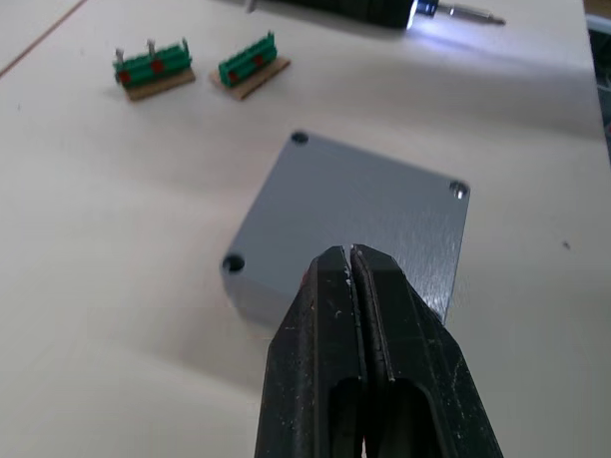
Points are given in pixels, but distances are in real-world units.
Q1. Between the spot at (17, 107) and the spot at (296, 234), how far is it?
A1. 8.6 inches.

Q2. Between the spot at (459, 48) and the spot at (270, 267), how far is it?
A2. 10.5 inches.

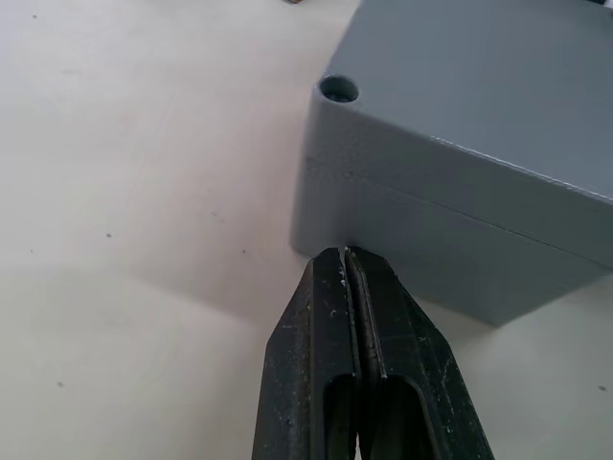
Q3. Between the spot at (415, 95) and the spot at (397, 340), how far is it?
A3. 1.7 inches.

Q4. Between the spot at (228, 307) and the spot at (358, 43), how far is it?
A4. 2.8 inches.

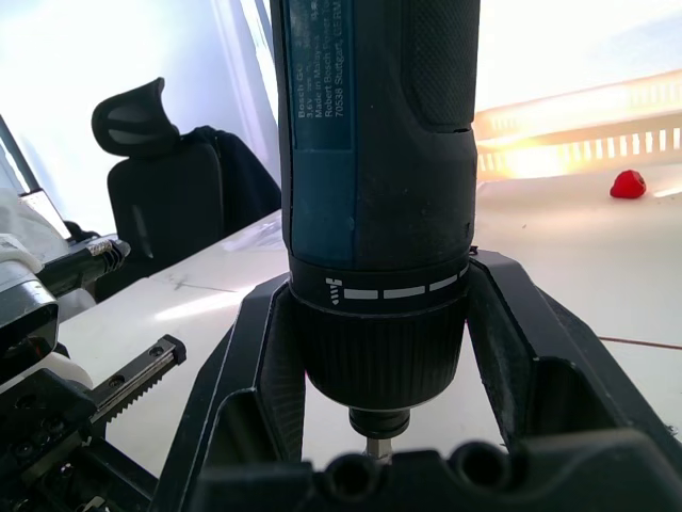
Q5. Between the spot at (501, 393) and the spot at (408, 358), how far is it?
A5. 0.7 inches.

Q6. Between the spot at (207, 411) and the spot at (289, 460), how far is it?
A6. 0.7 inches.

